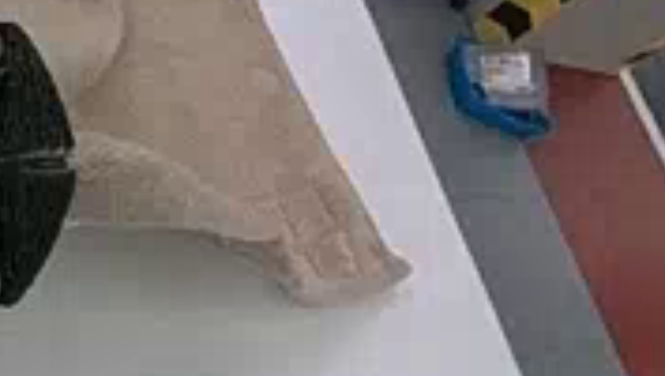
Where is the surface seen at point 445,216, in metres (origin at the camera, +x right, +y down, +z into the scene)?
(0.070, 0.017, 0.509)

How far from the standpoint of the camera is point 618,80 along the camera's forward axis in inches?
115.91

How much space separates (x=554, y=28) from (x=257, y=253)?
85.42 inches

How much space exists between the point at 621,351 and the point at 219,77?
1.929m

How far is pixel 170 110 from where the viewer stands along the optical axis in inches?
15.10

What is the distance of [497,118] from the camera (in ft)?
7.018

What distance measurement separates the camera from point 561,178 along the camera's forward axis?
2323mm

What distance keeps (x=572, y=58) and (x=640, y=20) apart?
235 mm

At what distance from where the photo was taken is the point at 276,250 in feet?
1.267

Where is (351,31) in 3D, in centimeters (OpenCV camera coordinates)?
(1.3, -10.4, 54.1)

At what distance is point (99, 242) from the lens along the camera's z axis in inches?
13.59

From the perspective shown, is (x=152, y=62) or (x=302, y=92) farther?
(x=302, y=92)

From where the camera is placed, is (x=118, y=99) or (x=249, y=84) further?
(x=249, y=84)

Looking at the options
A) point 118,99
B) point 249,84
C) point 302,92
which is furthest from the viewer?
point 302,92

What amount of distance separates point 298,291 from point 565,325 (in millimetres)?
1717

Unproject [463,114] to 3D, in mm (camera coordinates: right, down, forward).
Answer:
(346, -195, 2137)

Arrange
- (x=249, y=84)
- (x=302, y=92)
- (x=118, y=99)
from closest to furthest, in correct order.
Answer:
(x=118, y=99)
(x=249, y=84)
(x=302, y=92)

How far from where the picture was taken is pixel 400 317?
44.3cm

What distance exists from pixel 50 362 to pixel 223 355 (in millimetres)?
77

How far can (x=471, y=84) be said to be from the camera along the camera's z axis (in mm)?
2091

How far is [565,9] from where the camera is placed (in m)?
2.287

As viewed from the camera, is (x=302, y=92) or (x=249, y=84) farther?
(x=302, y=92)

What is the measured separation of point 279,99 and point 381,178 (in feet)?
0.303
